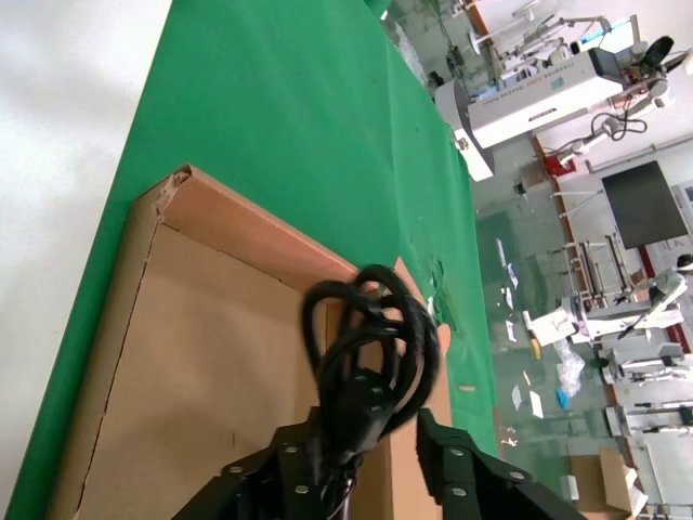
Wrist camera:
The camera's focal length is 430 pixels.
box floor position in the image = [196, 358]
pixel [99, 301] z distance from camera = 20.3 cm
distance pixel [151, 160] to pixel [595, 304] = 618.8 cm
